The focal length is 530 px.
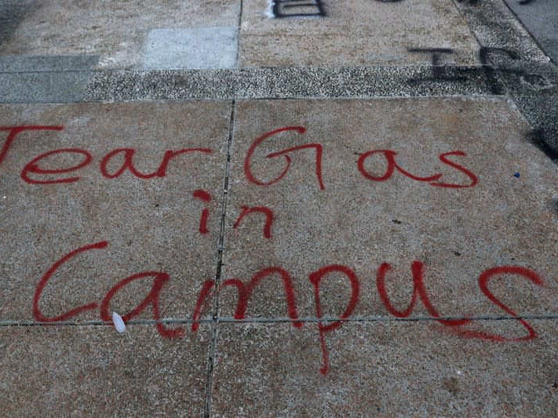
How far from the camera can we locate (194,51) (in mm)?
4857

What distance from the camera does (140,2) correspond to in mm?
5760

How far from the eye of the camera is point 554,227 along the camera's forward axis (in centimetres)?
322

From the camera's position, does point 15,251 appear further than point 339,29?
No

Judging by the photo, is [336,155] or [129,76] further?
[129,76]

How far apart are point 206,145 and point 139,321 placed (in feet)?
4.94

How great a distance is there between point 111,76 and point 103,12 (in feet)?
4.75

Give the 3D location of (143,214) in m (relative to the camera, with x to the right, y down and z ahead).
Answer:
(-0.86, 0.03, 3.31)

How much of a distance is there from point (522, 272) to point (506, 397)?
79cm

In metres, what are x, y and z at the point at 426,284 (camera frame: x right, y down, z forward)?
(0.81, 0.41, 2.90)

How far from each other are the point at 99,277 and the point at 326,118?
2.06 metres

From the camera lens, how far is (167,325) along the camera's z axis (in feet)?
8.88

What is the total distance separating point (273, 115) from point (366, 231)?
4.40 feet

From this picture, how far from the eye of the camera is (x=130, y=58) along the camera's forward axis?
188 inches

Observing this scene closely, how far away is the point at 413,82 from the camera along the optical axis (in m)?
4.40

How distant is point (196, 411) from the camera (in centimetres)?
239

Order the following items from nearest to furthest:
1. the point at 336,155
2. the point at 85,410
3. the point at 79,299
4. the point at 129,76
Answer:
the point at 85,410 < the point at 79,299 < the point at 336,155 < the point at 129,76

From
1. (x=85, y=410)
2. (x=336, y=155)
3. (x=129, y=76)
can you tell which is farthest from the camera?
(x=129, y=76)

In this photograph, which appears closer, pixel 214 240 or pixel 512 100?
pixel 214 240

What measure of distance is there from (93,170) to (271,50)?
2112 mm

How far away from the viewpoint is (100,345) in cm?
262

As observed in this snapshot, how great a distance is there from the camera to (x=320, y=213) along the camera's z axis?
3.31m

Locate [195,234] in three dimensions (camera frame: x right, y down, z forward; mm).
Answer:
(-508, 152, 3174)
